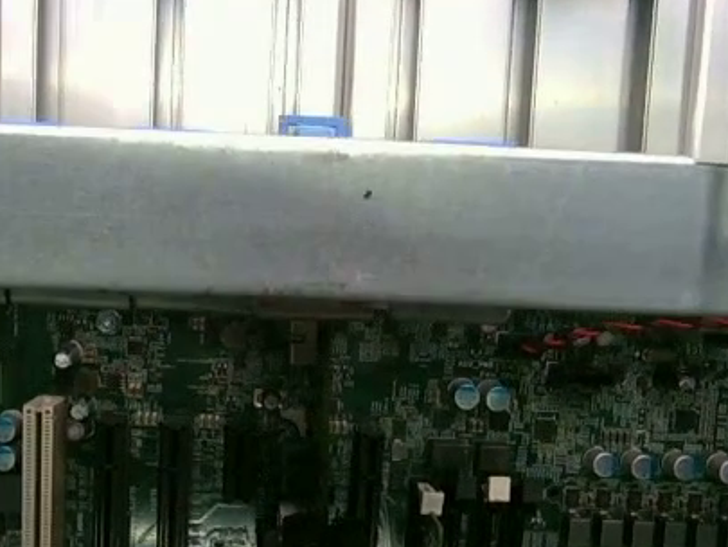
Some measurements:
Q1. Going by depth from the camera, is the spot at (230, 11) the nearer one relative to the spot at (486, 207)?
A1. no

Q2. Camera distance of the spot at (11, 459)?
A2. 206 mm

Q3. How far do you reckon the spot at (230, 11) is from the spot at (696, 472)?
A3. 215 mm

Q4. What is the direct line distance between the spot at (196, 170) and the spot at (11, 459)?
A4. 176 mm

